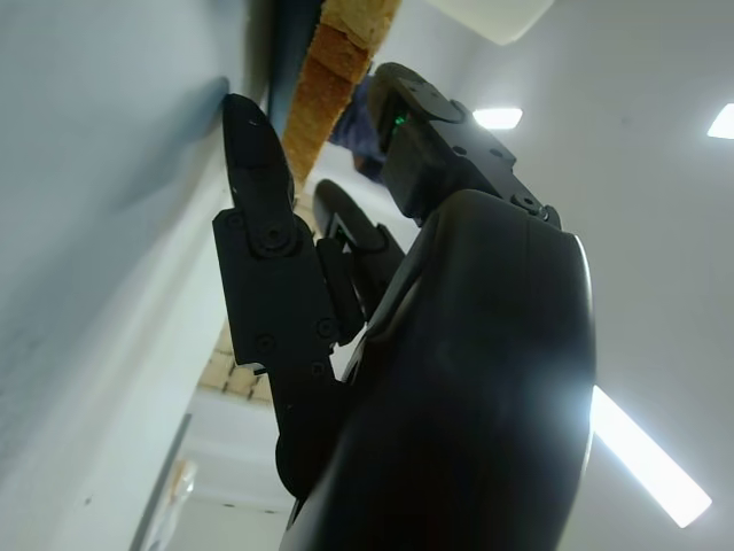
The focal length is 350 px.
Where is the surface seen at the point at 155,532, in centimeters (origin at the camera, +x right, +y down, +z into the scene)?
(-63.2, 81.5, 106.1)

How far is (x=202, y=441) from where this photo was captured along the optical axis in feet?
11.673

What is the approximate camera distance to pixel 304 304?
0.078 m

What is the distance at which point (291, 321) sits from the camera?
0.252 feet

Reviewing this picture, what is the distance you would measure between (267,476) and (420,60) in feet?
16.433

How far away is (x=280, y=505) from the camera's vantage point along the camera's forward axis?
370.9cm

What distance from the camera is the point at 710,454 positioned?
1.523m

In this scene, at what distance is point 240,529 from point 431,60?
556.0 cm

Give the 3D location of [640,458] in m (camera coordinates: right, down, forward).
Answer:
(1.342, 0.889, 1.608)

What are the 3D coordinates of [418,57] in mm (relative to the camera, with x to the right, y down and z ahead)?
(717, -2529, 4097)

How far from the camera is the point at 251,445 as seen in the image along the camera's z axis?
3612 millimetres

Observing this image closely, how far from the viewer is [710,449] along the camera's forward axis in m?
1.527

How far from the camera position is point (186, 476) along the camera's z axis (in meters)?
1.287

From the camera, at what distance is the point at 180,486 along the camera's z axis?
1.269 m

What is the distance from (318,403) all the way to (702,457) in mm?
2344
